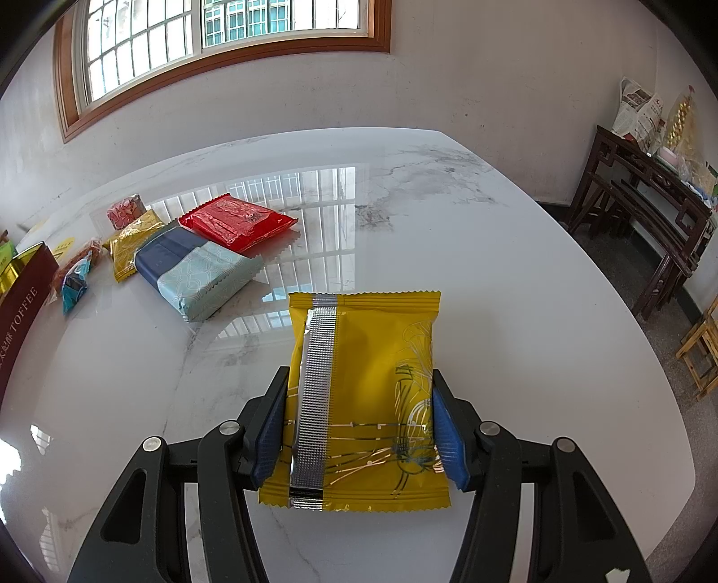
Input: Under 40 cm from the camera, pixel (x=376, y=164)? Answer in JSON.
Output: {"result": true}
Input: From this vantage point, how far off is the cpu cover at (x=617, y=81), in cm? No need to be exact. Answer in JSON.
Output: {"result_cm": null}
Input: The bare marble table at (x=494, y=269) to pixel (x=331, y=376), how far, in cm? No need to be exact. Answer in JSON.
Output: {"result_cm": 14}
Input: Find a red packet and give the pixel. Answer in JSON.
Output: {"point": [238, 222]}
